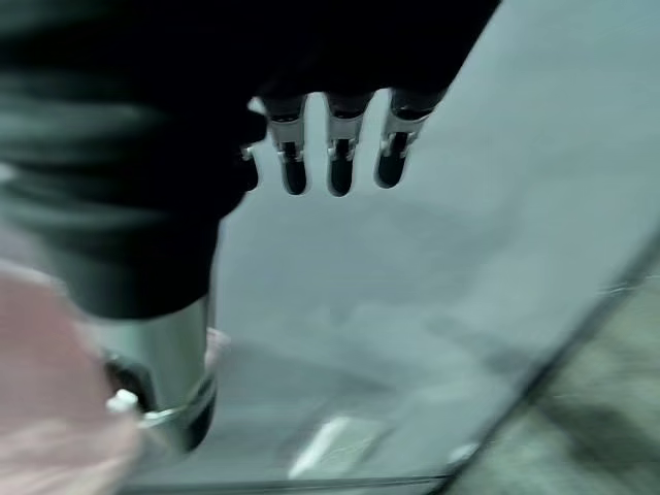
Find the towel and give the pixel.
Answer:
(41, 392)

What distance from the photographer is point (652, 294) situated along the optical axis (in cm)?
47.9

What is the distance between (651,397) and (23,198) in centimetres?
75.1

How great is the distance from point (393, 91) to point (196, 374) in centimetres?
9.7

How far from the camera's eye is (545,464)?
0.557 m

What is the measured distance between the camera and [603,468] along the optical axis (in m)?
0.513

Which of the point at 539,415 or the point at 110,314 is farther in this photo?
the point at 539,415

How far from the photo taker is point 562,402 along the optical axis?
547 millimetres

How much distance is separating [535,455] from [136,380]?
71.7 cm

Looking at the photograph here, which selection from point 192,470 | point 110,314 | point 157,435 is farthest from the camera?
point 192,470

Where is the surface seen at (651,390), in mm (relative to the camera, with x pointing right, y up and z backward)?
(520, -197, -495)

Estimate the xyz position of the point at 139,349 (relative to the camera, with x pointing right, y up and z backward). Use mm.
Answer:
(-36, -18, -67)

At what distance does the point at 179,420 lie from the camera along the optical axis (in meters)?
0.085

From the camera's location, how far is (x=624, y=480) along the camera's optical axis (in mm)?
497

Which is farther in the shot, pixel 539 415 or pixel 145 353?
pixel 539 415

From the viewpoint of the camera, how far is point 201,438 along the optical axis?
0.325ft

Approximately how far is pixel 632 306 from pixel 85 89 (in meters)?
0.685

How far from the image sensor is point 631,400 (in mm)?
504
